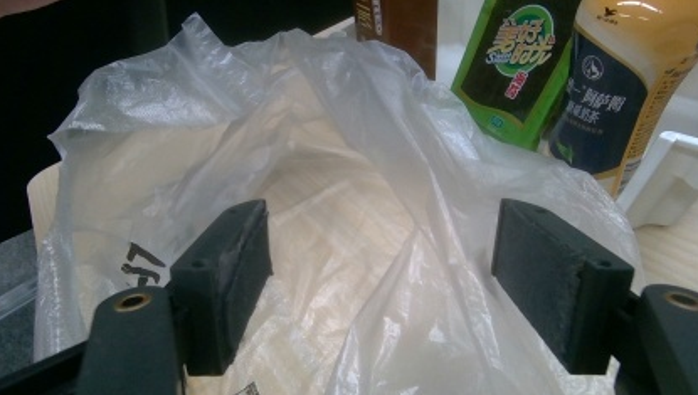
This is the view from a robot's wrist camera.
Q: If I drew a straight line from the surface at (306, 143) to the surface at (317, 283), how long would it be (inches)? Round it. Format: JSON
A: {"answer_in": 5}
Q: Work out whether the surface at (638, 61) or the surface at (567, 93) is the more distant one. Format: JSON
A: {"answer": "surface at (567, 93)"}
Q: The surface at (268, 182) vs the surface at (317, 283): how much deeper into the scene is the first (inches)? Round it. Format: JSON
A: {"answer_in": 3}
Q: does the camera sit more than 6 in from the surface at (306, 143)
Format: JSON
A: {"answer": true}
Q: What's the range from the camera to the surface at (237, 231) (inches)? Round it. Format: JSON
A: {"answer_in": 3}
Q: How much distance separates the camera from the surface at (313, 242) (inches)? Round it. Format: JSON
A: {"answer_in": 11}
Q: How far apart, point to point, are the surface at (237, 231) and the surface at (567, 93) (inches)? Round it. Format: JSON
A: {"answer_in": 8}
